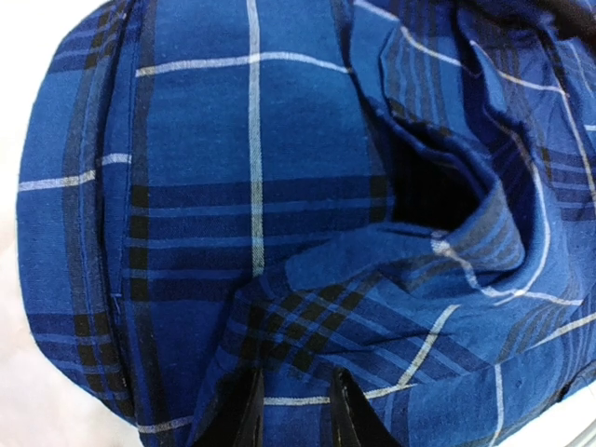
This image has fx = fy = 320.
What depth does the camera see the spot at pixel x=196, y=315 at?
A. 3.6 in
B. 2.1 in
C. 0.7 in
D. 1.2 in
A

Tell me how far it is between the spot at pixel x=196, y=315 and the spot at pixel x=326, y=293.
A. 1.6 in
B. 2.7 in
A

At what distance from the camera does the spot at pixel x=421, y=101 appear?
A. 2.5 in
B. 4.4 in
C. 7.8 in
B

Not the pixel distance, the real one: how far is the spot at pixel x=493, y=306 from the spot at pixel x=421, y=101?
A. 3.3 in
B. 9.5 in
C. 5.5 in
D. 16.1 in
A

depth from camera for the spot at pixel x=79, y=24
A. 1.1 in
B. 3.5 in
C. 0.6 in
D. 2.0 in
B

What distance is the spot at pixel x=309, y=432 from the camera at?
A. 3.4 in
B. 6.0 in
A

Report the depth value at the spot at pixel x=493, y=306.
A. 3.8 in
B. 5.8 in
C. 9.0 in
A

